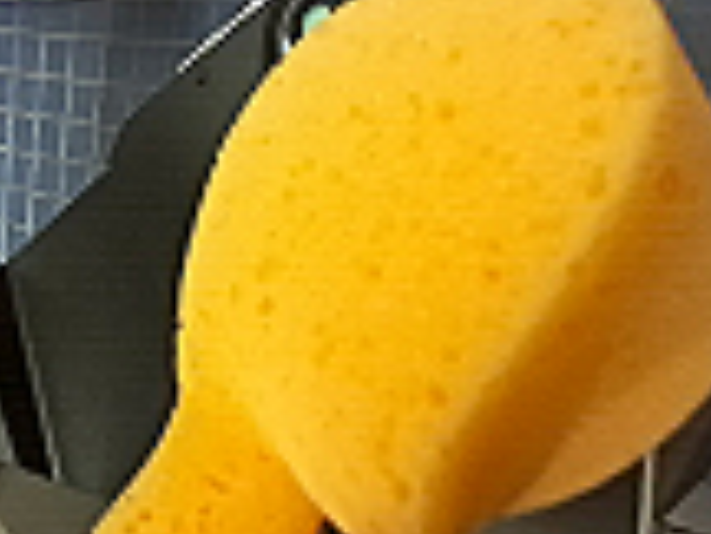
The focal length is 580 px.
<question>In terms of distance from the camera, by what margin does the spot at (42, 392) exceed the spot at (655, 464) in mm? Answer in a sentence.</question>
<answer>How much farther the spot at (42, 392) is than the spot at (655, 464) from the camera: 168mm.</answer>
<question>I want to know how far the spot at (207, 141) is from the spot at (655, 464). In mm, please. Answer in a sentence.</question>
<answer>The estimated distance from the spot at (655, 464) to the spot at (207, 141) is 265mm.</answer>
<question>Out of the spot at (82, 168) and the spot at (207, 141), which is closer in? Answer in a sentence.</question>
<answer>Depth-wise, of the spot at (82, 168) and the spot at (207, 141), the nearer is the spot at (207, 141).</answer>
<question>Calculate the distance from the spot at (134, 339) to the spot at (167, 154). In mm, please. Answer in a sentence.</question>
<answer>The distance from the spot at (134, 339) to the spot at (167, 154) is 136mm.</answer>
